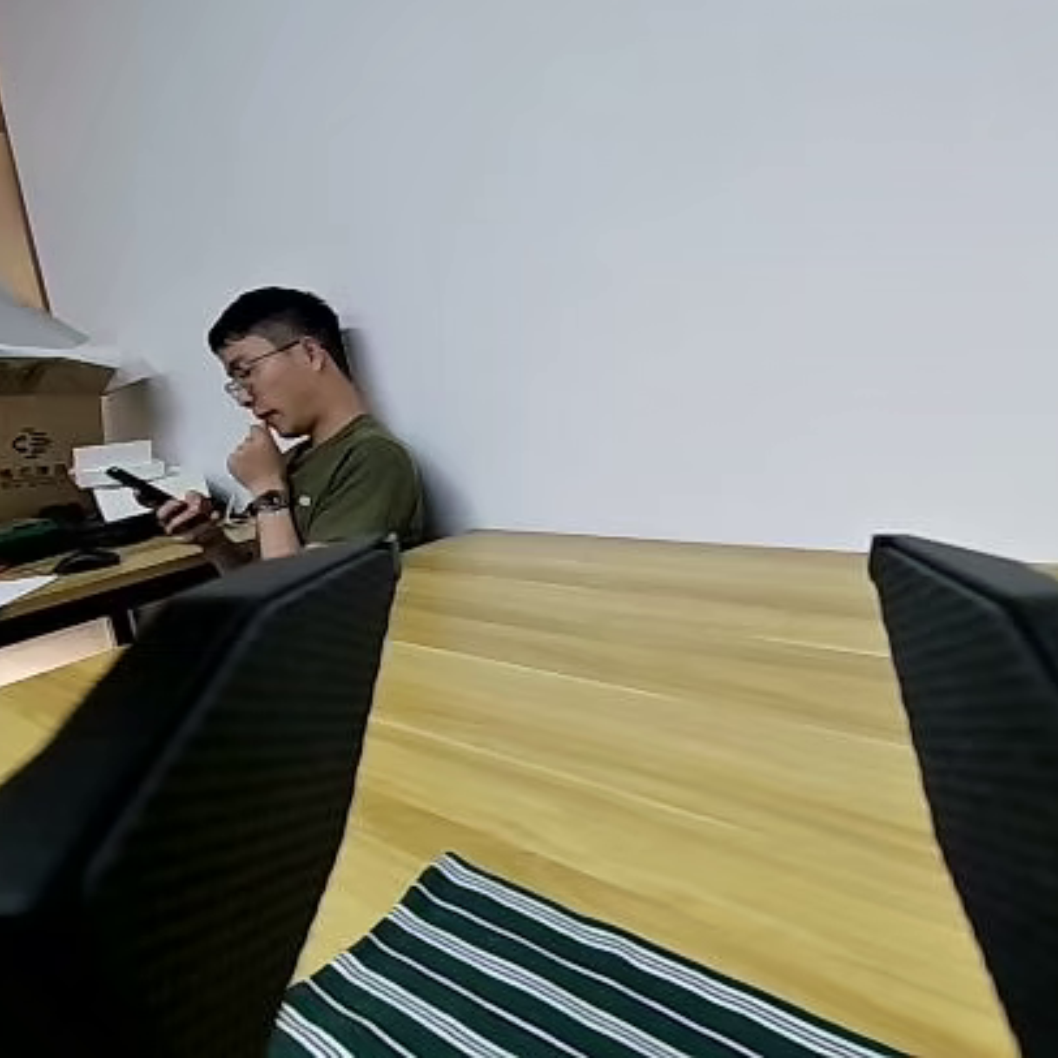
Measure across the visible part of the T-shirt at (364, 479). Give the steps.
True size ≈ 20.2 cm
Endpoints: (290, 479), (418, 479)
Apparent size = 418 − 290 = 128 px
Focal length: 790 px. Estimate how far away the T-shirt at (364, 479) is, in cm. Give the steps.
Depth = focal length × true size ÷ apparent size = 790 × 20.2 ÷ 128 = 124.7 cm
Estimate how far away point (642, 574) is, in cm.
89.5
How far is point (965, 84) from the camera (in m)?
0.684
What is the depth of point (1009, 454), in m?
0.747
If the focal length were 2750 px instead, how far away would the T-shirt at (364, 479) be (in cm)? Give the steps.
Depth = focal length × true size ÷ apparent size = 2750 × 20.2 ÷ 128 = 434.0 cm
